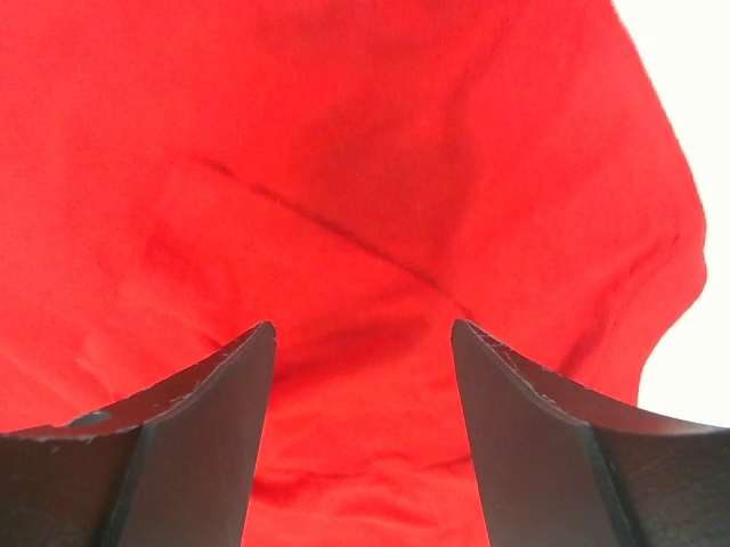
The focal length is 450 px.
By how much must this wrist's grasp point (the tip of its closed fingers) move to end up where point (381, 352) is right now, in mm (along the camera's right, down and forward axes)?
(9, 17, 61)

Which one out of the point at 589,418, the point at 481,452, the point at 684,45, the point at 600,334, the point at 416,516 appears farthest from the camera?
the point at 416,516

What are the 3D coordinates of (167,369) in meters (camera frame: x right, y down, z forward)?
(-0.105, 0.047, 0.233)

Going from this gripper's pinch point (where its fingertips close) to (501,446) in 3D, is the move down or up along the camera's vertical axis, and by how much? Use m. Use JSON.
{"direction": "down", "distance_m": 0.020}

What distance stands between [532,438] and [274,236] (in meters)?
0.15

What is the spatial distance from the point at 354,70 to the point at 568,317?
138 millimetres

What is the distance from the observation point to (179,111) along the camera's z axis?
0.615 feet

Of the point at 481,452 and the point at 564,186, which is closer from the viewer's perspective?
the point at 481,452

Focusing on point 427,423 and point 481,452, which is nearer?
point 481,452

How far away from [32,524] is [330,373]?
0.17 meters

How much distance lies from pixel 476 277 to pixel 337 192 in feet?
0.23

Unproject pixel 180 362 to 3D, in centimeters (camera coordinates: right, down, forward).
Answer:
(-9.7, 4.3, 23.1)

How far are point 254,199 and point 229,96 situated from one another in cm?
4.3

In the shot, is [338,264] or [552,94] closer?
[552,94]

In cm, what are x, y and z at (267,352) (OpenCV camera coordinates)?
(-3.1, 2.3, 14.1)

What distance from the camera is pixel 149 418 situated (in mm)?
73

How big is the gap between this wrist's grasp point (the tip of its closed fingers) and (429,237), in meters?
0.06

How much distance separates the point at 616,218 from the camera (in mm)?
179

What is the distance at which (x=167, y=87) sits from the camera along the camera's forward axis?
0.18m

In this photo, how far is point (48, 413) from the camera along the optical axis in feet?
0.84

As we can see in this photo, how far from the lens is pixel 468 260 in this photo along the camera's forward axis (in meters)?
0.19

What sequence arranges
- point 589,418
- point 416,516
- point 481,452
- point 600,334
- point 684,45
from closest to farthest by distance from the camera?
1. point 589,418
2. point 481,452
3. point 684,45
4. point 600,334
5. point 416,516

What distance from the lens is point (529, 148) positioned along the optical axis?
0.18 meters

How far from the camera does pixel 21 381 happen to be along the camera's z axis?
0.25 m

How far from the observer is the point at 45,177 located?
0.682 feet

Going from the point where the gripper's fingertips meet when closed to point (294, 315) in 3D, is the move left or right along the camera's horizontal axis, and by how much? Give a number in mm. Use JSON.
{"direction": "left", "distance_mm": 33}

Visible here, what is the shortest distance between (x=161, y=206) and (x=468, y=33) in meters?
0.15
